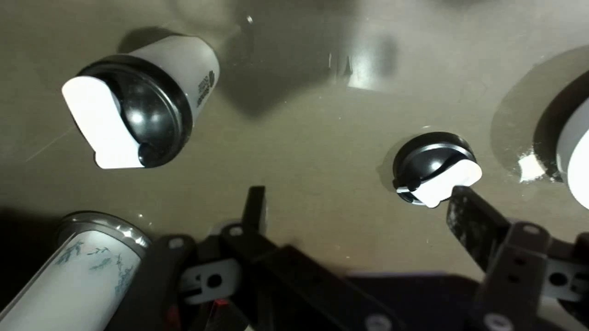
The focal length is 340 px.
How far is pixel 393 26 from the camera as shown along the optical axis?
343 mm

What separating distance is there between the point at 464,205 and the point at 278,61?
0.926 feet

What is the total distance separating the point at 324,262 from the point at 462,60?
0.363 meters

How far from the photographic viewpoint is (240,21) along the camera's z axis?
357 millimetres

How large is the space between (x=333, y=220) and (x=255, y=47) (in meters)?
0.268

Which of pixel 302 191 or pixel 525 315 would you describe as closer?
pixel 525 315

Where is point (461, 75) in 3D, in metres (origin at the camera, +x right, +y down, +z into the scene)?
(0.176, -0.098, 0.361)

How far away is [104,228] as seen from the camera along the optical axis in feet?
1.815

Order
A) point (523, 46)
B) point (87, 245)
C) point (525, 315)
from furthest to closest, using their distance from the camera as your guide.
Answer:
point (87, 245), point (523, 46), point (525, 315)

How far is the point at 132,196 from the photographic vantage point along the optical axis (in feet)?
1.726

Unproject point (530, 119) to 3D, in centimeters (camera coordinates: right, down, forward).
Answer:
(26.3, -5.3, 38.0)

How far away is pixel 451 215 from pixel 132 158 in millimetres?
225

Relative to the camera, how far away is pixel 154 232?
1.861 feet

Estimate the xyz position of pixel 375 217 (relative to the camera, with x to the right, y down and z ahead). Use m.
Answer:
(0.114, 0.073, 0.489)

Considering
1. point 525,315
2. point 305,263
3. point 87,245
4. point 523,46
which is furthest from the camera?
point 87,245

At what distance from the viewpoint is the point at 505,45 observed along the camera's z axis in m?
0.339

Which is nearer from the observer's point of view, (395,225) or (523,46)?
(523,46)

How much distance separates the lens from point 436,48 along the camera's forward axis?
13.74 inches

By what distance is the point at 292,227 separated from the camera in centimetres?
52.2

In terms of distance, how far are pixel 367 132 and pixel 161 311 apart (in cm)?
36.1

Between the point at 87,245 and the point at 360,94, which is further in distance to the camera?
the point at 87,245

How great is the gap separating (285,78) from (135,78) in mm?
177

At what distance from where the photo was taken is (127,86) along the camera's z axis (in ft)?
0.807
